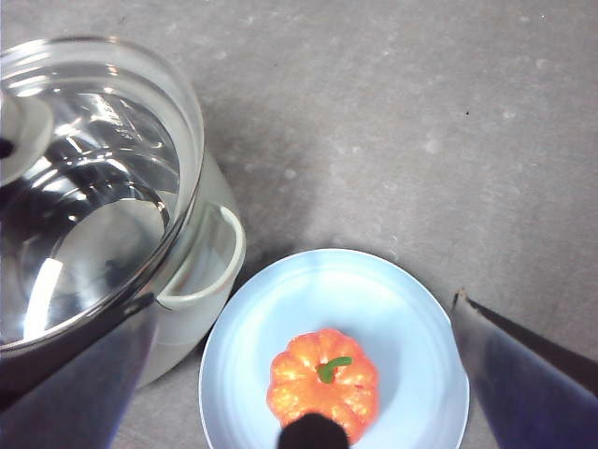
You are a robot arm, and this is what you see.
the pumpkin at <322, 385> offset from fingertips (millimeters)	11 right / 131 down / 109 forward
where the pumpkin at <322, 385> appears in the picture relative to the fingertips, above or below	below
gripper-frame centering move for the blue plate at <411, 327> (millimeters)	86 right / 131 down
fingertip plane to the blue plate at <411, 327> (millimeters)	174
